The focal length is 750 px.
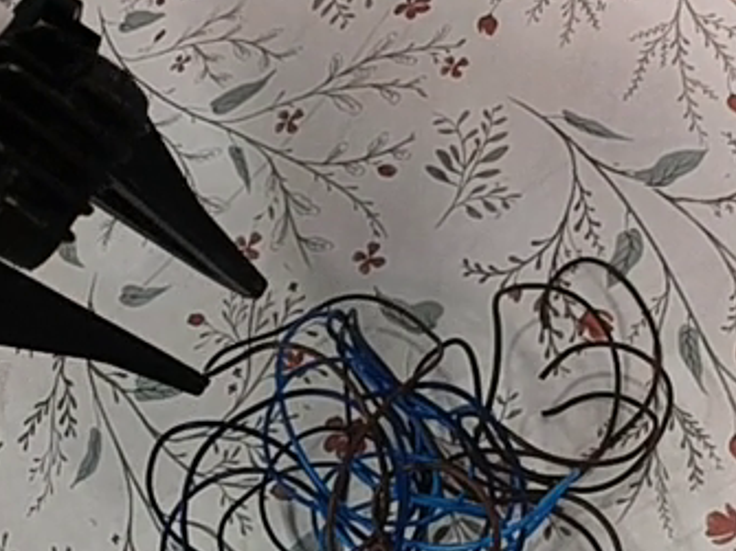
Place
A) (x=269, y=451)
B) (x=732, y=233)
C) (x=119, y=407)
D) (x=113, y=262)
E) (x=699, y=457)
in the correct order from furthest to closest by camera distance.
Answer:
1. (x=113, y=262)
2. (x=119, y=407)
3. (x=269, y=451)
4. (x=732, y=233)
5. (x=699, y=457)

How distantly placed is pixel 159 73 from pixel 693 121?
0.852 ft

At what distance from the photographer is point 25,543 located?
282 millimetres

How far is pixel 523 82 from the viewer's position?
293mm

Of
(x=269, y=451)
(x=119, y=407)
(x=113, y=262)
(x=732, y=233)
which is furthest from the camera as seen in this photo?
(x=113, y=262)

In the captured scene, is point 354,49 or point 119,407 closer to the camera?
point 119,407

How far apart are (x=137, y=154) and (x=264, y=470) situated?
12.8 cm

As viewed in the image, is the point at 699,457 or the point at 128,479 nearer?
the point at 699,457

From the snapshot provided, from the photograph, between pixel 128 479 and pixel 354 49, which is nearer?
pixel 128 479

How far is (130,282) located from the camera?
319mm

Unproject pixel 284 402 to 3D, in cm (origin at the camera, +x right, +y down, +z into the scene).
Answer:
(-3.0, 4.6, 26.7)

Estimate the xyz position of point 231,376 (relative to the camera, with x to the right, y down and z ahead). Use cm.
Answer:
(-5.2, 3.8, 28.1)

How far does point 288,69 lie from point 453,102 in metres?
0.086

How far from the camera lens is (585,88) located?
28.1cm

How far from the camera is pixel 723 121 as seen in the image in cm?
25.5

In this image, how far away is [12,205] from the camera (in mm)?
158

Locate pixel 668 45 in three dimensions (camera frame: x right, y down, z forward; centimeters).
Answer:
(12.1, -9.4, 27.7)

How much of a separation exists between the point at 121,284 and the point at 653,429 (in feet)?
0.744

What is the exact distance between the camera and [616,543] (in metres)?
0.209

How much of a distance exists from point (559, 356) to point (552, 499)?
50 mm

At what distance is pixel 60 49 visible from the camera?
6.53 inches

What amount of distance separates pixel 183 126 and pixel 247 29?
0.062m

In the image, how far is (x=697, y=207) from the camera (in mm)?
246
